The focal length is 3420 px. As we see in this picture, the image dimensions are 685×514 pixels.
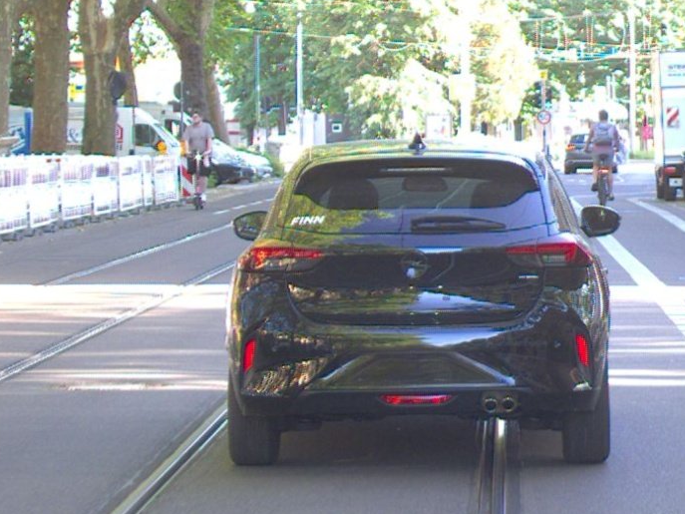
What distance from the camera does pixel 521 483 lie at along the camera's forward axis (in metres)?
14.9

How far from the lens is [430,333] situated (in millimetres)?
14332

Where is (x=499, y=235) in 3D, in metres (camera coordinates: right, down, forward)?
(0.66, -0.09, 14.39)

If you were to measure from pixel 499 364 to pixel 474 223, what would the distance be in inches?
24.5

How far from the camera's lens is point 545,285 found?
14.4 metres

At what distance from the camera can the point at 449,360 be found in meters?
14.2

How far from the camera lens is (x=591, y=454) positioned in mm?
14746

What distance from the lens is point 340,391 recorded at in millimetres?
14241

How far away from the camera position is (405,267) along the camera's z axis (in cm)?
1441

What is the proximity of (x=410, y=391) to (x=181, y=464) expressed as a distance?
1.54m

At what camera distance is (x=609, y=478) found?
14.6 metres

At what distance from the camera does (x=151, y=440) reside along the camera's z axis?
16.5 meters

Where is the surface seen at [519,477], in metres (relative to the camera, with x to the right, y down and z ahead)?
(0.77, 0.95, 14.90)

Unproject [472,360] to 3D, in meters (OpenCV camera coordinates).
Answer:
(0.54, 0.43, 14.18)

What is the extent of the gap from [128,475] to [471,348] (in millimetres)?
1725
